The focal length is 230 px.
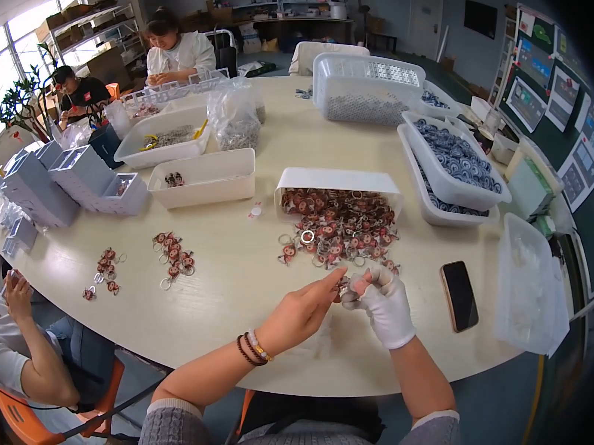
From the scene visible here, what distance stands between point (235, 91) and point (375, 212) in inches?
18.56

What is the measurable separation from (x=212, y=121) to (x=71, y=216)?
587 millimetres

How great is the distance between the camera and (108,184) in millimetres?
444

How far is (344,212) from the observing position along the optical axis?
0.466 meters

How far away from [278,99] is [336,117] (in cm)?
26.5

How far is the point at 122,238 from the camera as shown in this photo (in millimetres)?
444

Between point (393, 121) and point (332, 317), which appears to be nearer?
point (332, 317)

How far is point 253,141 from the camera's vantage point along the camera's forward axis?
0.585 meters

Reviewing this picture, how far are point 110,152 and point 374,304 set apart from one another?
2.734ft

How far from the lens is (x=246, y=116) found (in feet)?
1.938

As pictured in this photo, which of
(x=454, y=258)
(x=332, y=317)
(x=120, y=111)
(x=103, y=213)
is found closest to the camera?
(x=332, y=317)

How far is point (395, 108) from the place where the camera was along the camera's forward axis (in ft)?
2.000

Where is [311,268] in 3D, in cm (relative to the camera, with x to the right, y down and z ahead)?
(2.8, 8.6, 42.6)

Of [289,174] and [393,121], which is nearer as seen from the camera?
[289,174]

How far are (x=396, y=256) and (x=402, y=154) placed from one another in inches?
13.66

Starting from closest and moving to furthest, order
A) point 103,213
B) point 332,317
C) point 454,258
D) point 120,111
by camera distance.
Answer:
point 332,317, point 454,258, point 103,213, point 120,111

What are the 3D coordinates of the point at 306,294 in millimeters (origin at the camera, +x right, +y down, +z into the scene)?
(13, 88, 273)

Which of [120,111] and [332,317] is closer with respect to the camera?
[332,317]

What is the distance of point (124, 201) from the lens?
442mm

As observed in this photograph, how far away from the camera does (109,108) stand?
0.511m

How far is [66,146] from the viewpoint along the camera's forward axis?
1.710 feet

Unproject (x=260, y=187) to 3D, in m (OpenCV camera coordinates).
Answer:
(-0.087, -0.083, 0.540)

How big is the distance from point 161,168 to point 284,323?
478 mm
